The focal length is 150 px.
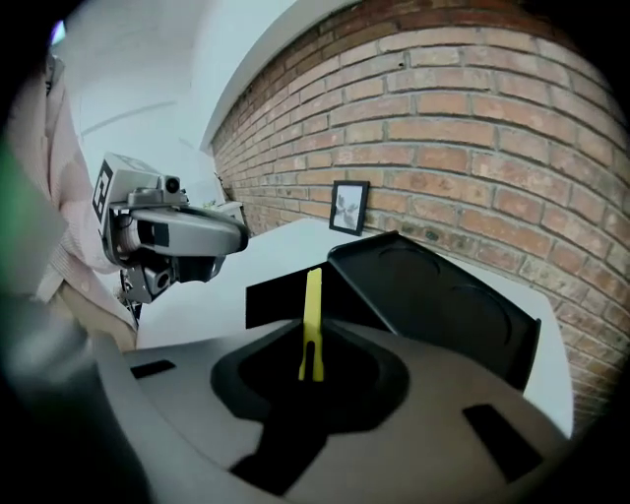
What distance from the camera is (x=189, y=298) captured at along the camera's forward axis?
0.831 ft

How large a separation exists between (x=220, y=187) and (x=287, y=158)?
2.829 ft

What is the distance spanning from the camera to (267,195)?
2.551 ft

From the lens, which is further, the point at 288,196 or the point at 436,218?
the point at 288,196

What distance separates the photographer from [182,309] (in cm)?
22.7

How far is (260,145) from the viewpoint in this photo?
0.65m

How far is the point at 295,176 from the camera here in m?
0.56

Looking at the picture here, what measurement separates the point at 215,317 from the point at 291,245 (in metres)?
0.26

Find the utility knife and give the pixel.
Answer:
[311,316]

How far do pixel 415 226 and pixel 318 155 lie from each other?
0.37 metres

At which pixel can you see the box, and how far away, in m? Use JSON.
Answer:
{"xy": [433, 294], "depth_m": 0.130}

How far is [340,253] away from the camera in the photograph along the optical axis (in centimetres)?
20.5

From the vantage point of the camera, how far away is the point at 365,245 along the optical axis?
21.7 cm

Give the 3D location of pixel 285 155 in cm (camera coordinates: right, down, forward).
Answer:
(-12.7, -39.4, 54.9)

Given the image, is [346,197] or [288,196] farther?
[288,196]

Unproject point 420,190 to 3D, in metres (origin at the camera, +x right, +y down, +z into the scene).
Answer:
(0.238, -0.135, 0.284)

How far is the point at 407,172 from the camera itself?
29.0 cm

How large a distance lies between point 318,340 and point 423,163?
377mm

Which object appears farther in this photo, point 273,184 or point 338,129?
point 273,184
